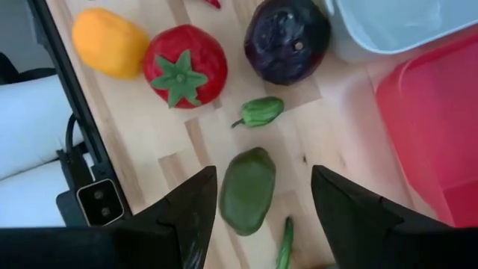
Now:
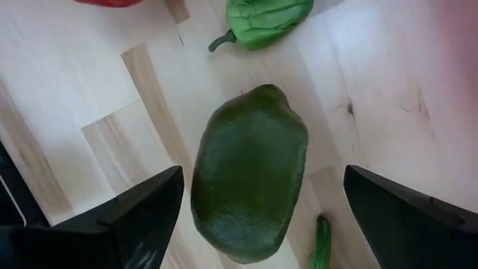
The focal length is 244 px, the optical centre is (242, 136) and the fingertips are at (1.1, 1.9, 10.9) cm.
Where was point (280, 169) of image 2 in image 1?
[261, 191]
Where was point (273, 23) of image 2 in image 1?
[263, 118]
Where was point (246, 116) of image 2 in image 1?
[247, 163]
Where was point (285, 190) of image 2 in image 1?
[263, 199]
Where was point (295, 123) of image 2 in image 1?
[271, 169]
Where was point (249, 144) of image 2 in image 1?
[248, 178]
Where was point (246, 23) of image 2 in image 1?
[250, 117]
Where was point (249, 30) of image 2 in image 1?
[251, 121]
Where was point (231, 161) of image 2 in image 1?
[239, 185]
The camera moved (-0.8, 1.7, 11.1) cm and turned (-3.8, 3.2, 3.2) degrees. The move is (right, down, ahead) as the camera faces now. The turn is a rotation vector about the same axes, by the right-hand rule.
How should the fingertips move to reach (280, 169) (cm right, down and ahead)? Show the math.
In image 1: (261, 191)
Lens distortion: small
Corrected for the turn = (261, 191) rotated by (3.8, -3.2, -3.2) degrees = (250, 173)
Shift in x = 250 - 280 = -30 px
Pixels from centre = 250 - 242 = 8 px
Depth = (focal length * move right - pixels from centre * move ahead) / shift = (244 * (-0.8) - 8 * 11.1) / (-30) = (-195.2 - 88.8) / (-30) = -284 / (-30) = 9.5 cm
Right of the camera = (x - centre x) * depth / focal length = (280 - 242) * 9.5 / 244 = 1.5 cm
Down from the camera = (y - centre y) * depth / focal length = (169 - 136) * 9.5 / 244 = 1.3 cm
From the fingertips = (right, down, depth) - fingertips = (1.5, 1.3, 9.5) - (1.1, 1.9, 10.9) = (0.4, -0.6, -1.4) cm
Between the fingers? maybe
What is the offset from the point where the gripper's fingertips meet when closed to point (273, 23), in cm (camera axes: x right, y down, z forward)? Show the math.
In image 1: (263, 118)
Lens distortion: small
Corrected for the turn = (263, 118) rotated by (3.8, -3.2, -3.2) degrees = (248, 101)
Shift in y = 101 - 23 = 78 px
Pixels from centre = 101 - 136 = -35 px
Depth = (focal length * move down - pixels from centre * move ahead) / shift = (244 * 1.7 - (-35) * 11.1) / 78 = (414.8 - (-388.5)) / 78 = 803.3 / 78 = 10.3 cm
Right of the camera = (x - centre x) * depth / focal length = (273 - 242) * 10.3 / 244 = 1.3 cm
Down from the camera = (y - centre y) * depth / focal length = (23 - 136) * 10.3 / 244 = -4.8 cm
From the fingertips = (right, down, depth) - fingertips = (1.3, -4.8, 10.3) - (1.1, 1.9, 10.9) = (0.2, -6.7, -0.6) cm
Between the fingers? no
